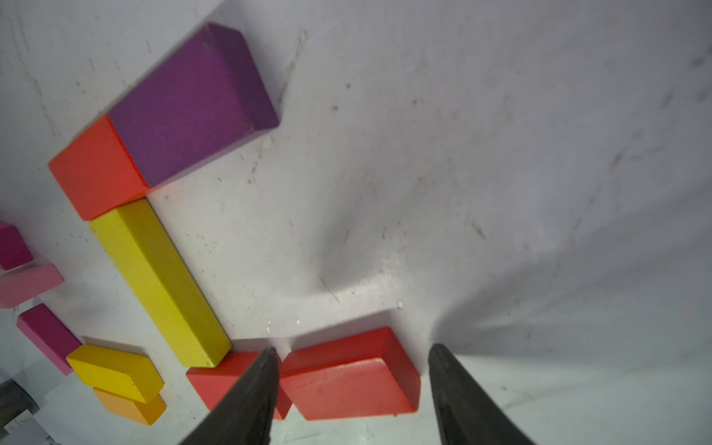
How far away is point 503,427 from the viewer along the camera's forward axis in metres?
0.059

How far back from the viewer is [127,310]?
175 mm

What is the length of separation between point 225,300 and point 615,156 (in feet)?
0.531

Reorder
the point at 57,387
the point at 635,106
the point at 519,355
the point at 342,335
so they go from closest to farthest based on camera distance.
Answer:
the point at 635,106 → the point at 519,355 → the point at 342,335 → the point at 57,387

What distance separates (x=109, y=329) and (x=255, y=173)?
208 mm

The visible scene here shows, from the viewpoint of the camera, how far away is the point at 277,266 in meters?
0.113

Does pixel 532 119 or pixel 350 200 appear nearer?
pixel 532 119

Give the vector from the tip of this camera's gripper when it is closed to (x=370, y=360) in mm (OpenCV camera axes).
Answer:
(7, 1, 2)

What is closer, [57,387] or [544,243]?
[544,243]

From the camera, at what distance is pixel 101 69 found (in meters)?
0.103

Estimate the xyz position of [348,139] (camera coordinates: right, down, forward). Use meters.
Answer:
(-0.001, -0.024, 0.081)

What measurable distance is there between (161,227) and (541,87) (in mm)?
161

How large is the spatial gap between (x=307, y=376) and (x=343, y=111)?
0.340 ft

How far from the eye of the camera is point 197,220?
119mm

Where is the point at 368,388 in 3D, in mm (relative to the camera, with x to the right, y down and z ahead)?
(7, 65, 102)

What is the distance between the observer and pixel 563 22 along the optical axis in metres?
0.056

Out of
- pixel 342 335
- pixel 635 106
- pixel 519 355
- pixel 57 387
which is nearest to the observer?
pixel 635 106

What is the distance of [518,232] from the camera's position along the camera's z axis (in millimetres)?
76

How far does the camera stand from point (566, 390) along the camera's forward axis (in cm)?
9.0

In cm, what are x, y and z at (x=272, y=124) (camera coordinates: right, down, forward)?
(-2.6, -2.9, 8.2)

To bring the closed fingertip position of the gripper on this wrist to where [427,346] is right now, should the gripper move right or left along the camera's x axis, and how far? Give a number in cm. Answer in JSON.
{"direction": "right", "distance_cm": 3.0}

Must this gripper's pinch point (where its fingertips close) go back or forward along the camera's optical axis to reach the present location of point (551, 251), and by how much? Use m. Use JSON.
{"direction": "back", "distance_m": 0.020}

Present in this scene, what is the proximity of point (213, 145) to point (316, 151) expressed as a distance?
0.109ft

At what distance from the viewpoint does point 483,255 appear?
82 mm

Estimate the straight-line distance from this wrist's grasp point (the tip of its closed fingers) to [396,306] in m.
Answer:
0.025

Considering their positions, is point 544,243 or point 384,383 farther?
point 384,383
